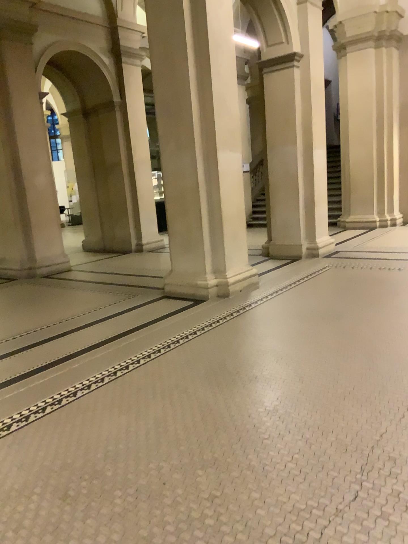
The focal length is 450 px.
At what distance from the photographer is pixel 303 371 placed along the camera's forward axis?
3217 mm

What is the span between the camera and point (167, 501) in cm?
202

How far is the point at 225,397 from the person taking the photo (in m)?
2.94

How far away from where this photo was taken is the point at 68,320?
16.3 feet

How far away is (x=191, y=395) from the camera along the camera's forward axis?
3018 mm

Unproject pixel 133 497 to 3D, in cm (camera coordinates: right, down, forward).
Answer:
(-32, 106, 207)

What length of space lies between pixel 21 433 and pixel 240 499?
56.9 inches

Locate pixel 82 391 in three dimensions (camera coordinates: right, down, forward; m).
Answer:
(-0.86, 0.89, 3.23)

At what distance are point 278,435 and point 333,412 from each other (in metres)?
0.40

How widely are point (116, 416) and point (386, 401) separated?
1644mm

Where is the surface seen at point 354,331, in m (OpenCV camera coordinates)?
(1.32, 0.57, 3.94)

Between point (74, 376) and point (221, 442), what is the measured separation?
60.1 inches

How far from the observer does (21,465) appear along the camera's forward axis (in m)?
2.38

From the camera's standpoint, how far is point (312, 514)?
1868 millimetres

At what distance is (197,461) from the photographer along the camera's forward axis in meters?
2.29

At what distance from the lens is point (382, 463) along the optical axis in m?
2.15
